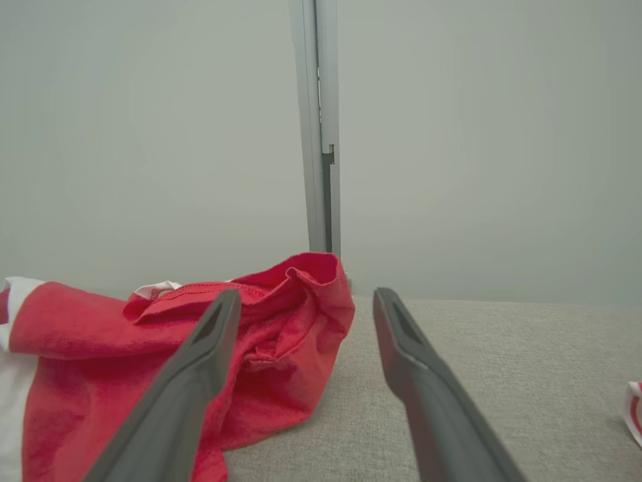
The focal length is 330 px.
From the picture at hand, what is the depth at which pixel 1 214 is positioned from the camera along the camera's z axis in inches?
30.78

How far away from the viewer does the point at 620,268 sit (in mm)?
614

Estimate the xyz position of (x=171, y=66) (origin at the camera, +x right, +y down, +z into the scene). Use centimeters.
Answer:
(-27.1, -31.6, 60.5)

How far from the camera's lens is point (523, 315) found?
33.2cm

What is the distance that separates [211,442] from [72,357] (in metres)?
0.089

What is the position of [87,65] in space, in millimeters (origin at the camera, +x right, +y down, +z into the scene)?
(-447, -338, 622)

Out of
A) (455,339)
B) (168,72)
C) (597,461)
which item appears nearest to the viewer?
(597,461)

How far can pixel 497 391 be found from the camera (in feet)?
0.745

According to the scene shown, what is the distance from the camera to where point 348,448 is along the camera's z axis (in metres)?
0.185

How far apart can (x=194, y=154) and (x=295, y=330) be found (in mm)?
575

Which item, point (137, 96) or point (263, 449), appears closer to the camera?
point (263, 449)

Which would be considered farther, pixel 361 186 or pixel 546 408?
pixel 361 186

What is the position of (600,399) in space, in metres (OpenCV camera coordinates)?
(0.187, 0.106, 0.217)

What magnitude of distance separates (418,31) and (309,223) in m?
0.363

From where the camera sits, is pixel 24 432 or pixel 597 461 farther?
pixel 597 461

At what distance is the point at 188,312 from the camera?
0.176m

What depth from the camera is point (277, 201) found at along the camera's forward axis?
669mm

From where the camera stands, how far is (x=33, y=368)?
162 millimetres

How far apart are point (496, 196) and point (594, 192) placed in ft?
0.506

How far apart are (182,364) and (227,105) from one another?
0.627 meters

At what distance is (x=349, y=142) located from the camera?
611 millimetres

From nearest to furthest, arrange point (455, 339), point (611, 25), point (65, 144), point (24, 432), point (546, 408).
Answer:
point (24, 432) → point (546, 408) → point (455, 339) → point (611, 25) → point (65, 144)

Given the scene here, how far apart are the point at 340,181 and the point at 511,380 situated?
46.5 cm
